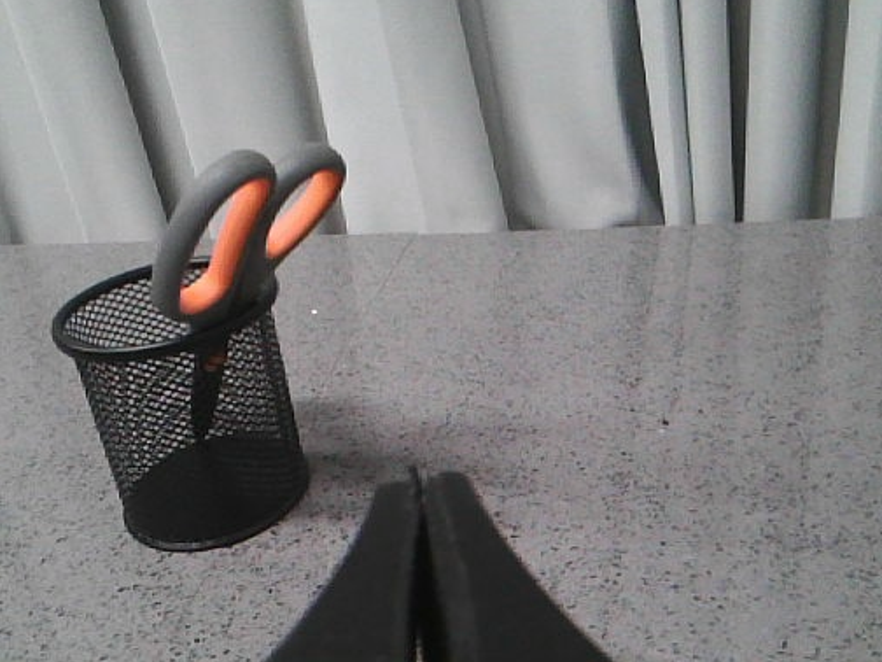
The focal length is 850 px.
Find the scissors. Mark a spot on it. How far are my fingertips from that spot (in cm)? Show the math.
Where the fingertips would meet: pixel (430, 542), depth: about 11.7 cm
Scissors: pixel (256, 239), depth: about 29.2 cm
Forward = object depth - fingertip depth = 29.2 - 11.7 = 17.5 cm
Right of the fingertips: about -5.8 cm
Down from the fingertips: about -5.6 cm
Total distance = sqrt(forward^2 + right^2 + down^2) = sqrt(17.5^2 + (-5.8)^2 + (-5.6)^2) = 19.3 cm
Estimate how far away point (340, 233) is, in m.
0.703
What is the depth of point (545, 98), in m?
0.643
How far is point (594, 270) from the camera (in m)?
0.559
